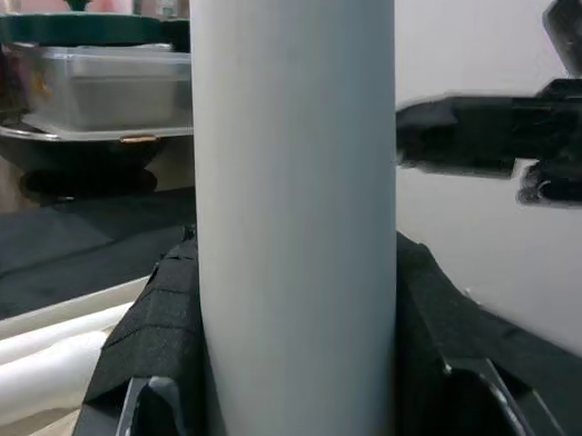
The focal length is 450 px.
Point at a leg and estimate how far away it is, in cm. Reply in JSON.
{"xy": [293, 207], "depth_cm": 6.2}
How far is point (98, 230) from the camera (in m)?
0.602
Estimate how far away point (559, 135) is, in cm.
18.5
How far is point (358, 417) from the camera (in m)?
0.065
